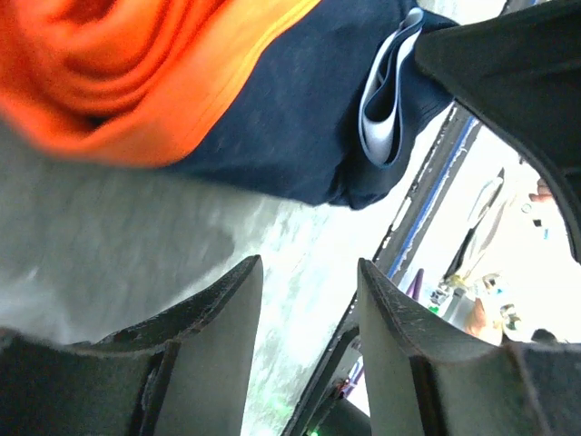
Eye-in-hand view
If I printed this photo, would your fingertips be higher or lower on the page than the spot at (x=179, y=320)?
In the photo, the fingertips appear higher than the spot at (x=179, y=320).
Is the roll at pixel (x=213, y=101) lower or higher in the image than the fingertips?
In the image, the roll at pixel (x=213, y=101) appears higher than the fingertips.
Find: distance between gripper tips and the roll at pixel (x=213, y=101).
3.2 in in a straight line.
